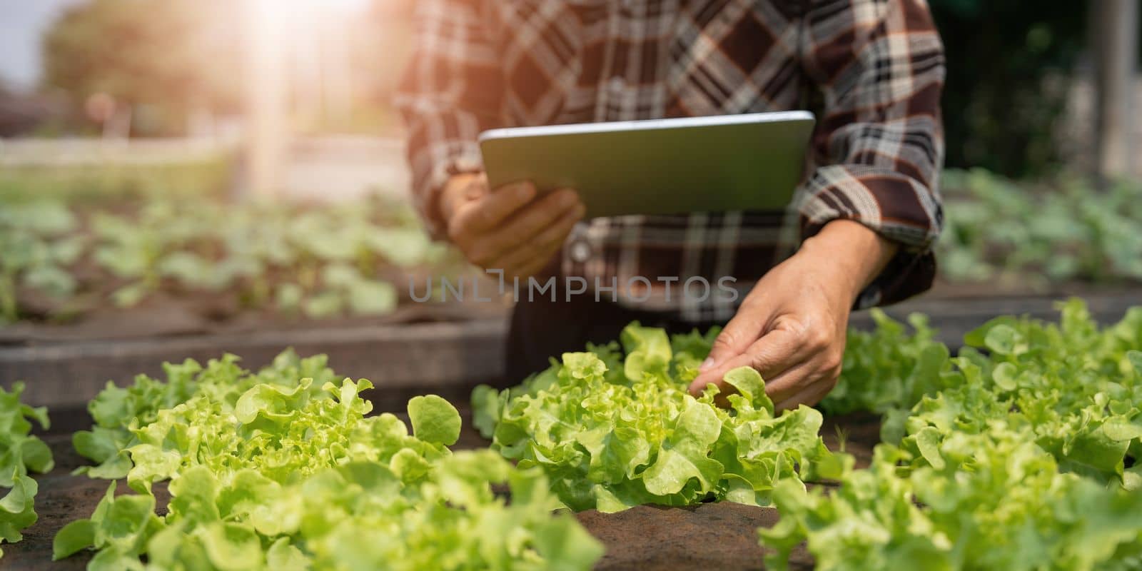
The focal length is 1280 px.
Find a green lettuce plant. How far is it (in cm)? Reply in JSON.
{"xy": [651, 430], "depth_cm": 79.5}
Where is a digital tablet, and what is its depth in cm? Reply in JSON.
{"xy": [658, 161], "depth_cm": 94.2}
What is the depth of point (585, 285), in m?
1.174
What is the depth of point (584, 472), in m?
0.808
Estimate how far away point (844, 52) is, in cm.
100.5
